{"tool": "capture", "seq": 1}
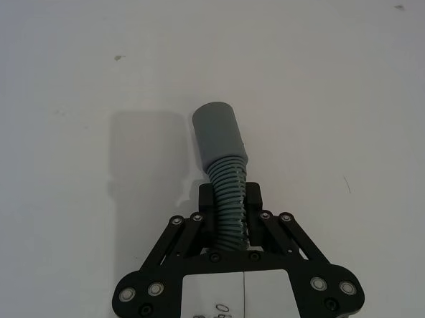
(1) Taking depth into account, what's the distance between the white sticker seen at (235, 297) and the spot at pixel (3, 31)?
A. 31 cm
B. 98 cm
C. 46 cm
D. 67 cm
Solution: A.
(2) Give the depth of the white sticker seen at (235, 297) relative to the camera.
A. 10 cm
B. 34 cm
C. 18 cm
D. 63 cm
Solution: A.
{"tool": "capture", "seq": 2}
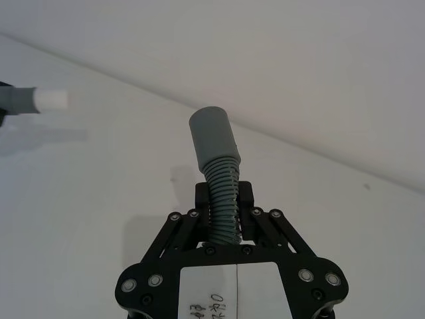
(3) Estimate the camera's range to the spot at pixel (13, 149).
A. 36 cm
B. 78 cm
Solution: A.
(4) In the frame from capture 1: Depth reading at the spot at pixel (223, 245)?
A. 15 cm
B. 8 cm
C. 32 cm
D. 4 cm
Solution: A.
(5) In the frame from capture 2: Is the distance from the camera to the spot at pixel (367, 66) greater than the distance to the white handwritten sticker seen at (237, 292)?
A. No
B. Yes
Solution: B.
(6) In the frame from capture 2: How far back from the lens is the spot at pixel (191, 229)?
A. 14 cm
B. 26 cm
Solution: A.
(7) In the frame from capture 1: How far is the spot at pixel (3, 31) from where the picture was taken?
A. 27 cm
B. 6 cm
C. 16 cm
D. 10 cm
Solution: A.
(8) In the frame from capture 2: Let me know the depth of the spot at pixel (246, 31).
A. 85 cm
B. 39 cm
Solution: B.
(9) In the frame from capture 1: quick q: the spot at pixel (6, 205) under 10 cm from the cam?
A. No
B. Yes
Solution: A.
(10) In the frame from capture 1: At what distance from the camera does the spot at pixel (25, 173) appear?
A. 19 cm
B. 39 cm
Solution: A.
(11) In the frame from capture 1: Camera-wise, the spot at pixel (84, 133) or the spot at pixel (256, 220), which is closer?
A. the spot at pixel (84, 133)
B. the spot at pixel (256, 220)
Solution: B.
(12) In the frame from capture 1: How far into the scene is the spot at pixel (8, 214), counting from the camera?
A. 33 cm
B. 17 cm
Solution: B.
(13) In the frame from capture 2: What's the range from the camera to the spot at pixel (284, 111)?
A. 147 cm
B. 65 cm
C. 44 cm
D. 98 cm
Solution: C.
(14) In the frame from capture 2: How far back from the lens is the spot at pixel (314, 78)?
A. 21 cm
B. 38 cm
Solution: B.
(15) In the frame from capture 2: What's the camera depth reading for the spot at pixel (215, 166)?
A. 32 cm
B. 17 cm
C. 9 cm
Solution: B.
